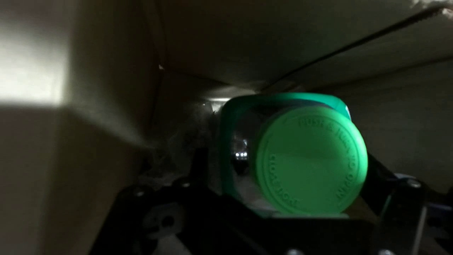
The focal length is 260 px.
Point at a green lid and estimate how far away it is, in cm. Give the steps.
Position in the image: (310, 166)
Edge pixels: (254, 159), (367, 159)
Span in pixels = 367 − 254 = 113 px
Actual span ≈ 5.6 cm
Depth = focal length × actual span / span in pixels = 260 × 5.6 / 113 = 12.9 cm
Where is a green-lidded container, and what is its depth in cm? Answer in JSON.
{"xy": [291, 140], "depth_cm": 12.5}
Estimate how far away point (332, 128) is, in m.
0.13
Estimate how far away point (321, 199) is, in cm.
12.7
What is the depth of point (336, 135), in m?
0.13
